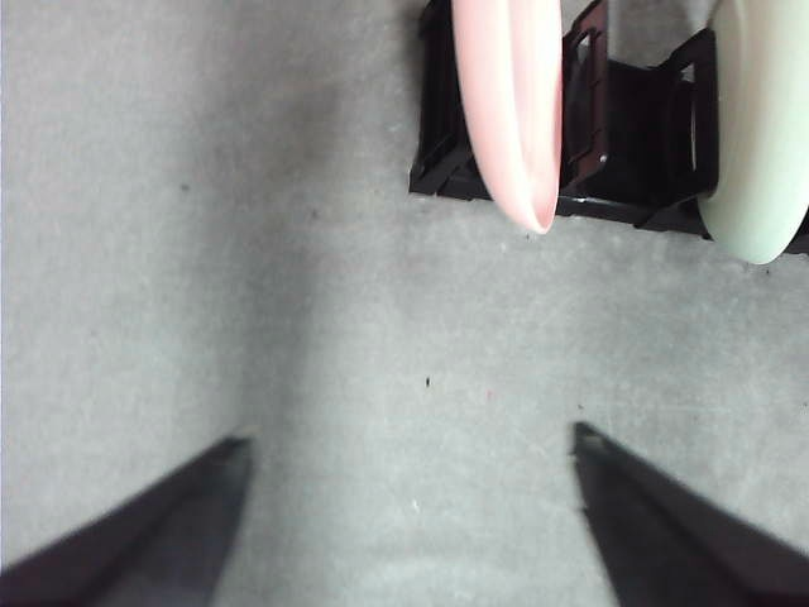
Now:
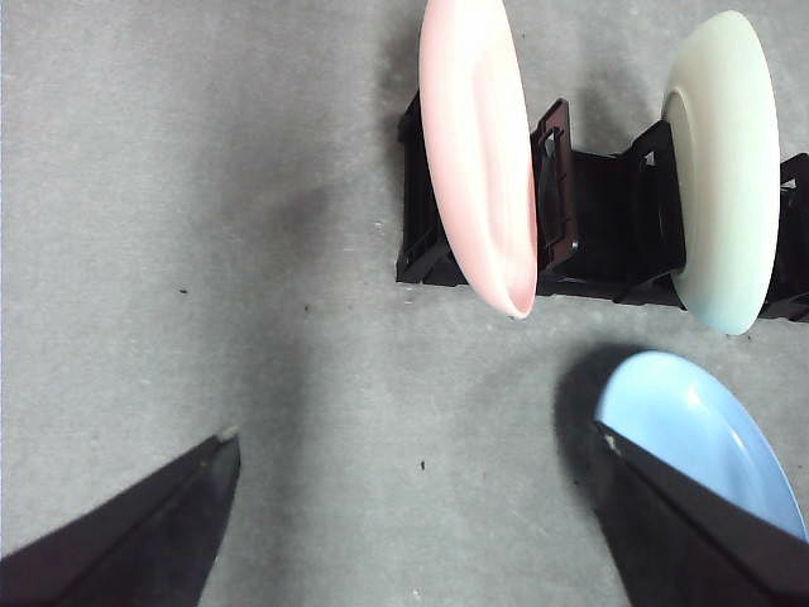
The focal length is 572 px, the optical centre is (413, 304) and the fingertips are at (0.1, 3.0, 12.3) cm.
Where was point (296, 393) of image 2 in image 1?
[301, 302]
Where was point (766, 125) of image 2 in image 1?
out of view
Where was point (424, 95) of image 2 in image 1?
out of view
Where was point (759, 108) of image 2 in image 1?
out of view
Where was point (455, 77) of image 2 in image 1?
out of view
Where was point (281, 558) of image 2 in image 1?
[282, 464]
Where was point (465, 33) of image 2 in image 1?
out of view
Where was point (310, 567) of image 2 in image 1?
[311, 474]
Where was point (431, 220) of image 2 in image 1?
[451, 124]
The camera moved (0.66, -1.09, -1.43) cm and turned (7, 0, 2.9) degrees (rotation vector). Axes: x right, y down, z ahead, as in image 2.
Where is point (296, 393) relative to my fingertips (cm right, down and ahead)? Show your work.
Match in image 1: (301, 302)
Lens distortion: small
With the camera's turn undone = (301, 302) rotated by (-7, 0, -2.9) degrees = (302, 378)
Disparity in y = 378 − 393 = -15 px
Pixels from centre = 378 − 304 = 74 px
Depth = (focal length × move down − pixels from centre × move ahead) / disparity = (572 × (-1.09) − 74 × (-1.43)) / (-15) = (-623.48 − (-105.82)) / (-15) = -517.66 / (-15) = 34.5 cm
Right of the camera = (x − centre x) × depth / focal length = (296 − 413) × 34.5 / 572 = -7.1 cm
Down from the camera = (y − centre y) × depth / focal length = (393 − 304) × 34.5 / 572 = 5.4 cm
Offset = (right, down, depth) − fingertips = (-7.1, 5.4, 34.5) − (0.1, 3.0, 12.3) = (-7.2, 2.4, 22.2) cm
Between the fingers? no
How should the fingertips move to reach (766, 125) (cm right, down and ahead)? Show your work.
Match in image 1: out of view, so can't triangulate
Depth by eye ≈ 28.0 cm
Right of the camera ≈ 17.1 cm
Down from the camera ≈ -8.7 cm
Offset = (right, down, depth) − fingertips = (17.1, -8.7, 28.0) − (0.1, 3.0, 12.3) = (17.0, -11.7, 15.7) cm
Between the fingers? no
